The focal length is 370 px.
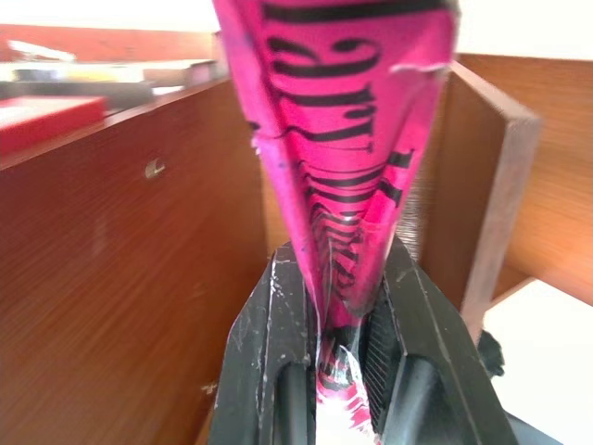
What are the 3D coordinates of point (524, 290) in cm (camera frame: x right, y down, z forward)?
(21.7, 6.4, 34.3)

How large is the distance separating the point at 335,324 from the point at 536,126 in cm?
7.3

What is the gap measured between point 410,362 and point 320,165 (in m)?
0.04

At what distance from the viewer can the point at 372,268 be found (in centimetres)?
6.1

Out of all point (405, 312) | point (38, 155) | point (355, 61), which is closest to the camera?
point (355, 61)

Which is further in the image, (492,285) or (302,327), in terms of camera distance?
(492,285)

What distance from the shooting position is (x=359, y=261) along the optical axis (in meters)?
0.06

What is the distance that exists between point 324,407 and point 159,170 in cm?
14.2

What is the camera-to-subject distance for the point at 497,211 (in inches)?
4.11

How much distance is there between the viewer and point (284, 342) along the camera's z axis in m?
0.06

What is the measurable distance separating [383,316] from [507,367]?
1.238 ft

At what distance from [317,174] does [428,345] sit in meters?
0.03

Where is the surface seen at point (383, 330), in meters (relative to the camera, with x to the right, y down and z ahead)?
(0.016, 0.019, 0.066)

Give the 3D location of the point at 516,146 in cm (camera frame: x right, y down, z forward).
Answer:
(5.8, -2.1, 9.5)

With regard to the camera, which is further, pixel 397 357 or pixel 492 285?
pixel 492 285

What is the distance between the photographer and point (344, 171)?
0.05 metres

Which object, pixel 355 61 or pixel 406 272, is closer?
pixel 355 61

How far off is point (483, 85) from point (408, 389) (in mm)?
118

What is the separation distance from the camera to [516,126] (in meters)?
0.09

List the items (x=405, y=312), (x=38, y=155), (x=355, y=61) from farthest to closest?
(x=38, y=155), (x=405, y=312), (x=355, y=61)

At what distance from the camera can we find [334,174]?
0.06m

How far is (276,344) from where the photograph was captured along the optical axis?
6.1cm

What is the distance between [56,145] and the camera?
12.0 centimetres
